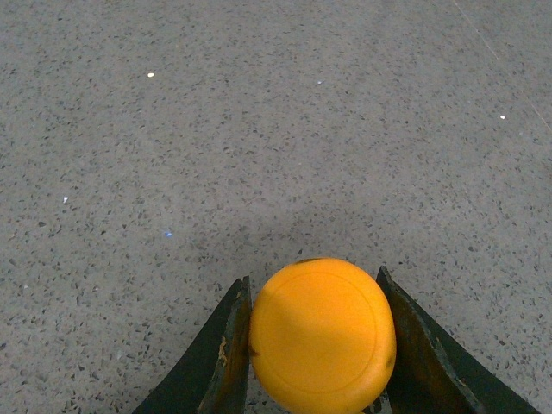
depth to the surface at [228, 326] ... 3.0 inches
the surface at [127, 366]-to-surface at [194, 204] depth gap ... 1.6 inches
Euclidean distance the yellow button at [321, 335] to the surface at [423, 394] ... 0.9 inches
